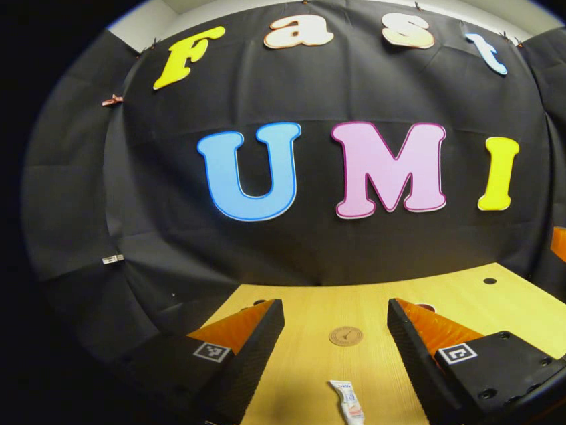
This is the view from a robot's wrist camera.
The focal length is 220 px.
(1) In this picture, how far from the camera is the point at (x=268, y=290)? (Unit: inches) Just the number.
Solution: 31.1
(2) How far is the point at (x=254, y=140) from where the picture was taken? (Unit: inches) Just the number.
Solution: 24.6
(3) Which of the two, the point at (x=202, y=250) or the point at (x=293, y=351), is further from the camera?
Solution: point at (x=202, y=250)
(4) How far into the scene is the point at (x=517, y=253), counting from the camera? (Unit: inches) Just the number.
Solution: 19.8
(5) Report the depth value at the point at (x=268, y=270). (Unit: inches) Just the number.
Solution: 30.8
(6) Compute the norm of the vector from the point at (x=268, y=290) to the point at (x=339, y=278). (Unit: inches) Just the number.
Solution: 11.0
